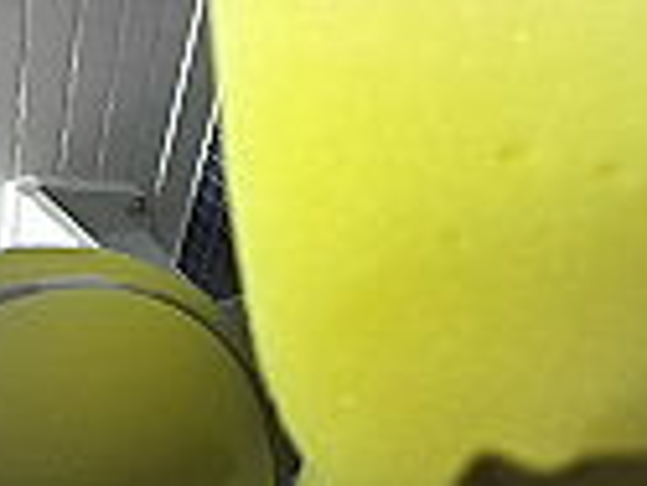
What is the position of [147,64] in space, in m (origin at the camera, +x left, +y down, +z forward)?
(0.355, -0.362, 0.934)

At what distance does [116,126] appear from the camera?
3.119 feet

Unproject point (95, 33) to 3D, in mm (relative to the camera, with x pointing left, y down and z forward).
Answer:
(403, -372, 821)

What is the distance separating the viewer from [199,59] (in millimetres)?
1028

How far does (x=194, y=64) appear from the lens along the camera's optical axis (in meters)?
1.02

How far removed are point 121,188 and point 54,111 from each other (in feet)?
0.70

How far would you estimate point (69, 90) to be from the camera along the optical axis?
0.84m

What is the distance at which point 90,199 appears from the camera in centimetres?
94.3

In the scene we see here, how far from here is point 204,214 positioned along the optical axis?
1.23m

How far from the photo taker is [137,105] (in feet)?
3.16

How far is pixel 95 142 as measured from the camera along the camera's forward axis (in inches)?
36.59

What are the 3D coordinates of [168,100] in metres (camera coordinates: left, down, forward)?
(0.342, -0.315, 1.018)

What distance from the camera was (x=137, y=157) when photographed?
102.8 cm

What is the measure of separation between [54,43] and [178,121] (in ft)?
1.04
